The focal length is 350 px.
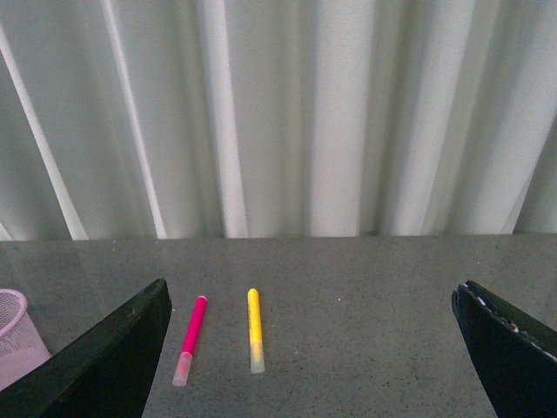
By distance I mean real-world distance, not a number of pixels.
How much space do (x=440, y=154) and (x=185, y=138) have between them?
16.55 inches

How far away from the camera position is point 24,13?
464 mm

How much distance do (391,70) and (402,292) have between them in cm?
34.3

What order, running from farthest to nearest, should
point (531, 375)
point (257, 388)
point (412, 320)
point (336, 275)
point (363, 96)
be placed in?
point (336, 275) > point (363, 96) > point (412, 320) > point (257, 388) > point (531, 375)

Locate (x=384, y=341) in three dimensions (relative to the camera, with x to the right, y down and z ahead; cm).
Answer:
(13.3, 16.3, 43.6)

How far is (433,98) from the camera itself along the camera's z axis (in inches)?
20.26

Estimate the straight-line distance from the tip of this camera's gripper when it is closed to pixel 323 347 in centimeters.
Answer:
36.4

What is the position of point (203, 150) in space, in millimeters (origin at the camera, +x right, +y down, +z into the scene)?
(-132, -110, 603)

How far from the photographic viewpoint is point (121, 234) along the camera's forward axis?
69.2 centimetres

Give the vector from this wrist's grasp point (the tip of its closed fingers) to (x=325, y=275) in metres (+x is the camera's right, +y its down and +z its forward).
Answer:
(0.066, 0.077, 0.452)

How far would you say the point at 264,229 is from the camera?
663mm

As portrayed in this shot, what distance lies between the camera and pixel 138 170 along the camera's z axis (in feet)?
1.963

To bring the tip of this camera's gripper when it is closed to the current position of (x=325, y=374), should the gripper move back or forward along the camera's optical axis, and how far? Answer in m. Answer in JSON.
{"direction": "forward", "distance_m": 0.299}

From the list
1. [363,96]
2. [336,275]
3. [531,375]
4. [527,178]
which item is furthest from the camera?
[527,178]

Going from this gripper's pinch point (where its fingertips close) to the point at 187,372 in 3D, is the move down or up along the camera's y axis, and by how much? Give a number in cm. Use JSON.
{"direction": "down", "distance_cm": 16.2}

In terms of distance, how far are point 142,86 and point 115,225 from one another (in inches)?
11.61

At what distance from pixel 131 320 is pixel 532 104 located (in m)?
0.637

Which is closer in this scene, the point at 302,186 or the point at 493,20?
the point at 493,20

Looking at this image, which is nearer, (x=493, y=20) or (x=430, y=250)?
(x=493, y=20)

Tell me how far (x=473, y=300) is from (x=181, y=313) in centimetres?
45.4

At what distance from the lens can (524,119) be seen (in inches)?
21.07

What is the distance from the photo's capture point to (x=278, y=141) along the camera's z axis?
0.586m

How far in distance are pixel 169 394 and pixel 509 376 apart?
0.384 meters

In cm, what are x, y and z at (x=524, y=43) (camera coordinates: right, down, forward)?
(35.8, -24.7, 50.1)

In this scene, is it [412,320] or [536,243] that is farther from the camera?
[536,243]

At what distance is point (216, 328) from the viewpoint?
0.460 metres

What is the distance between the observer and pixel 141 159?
0.574 metres
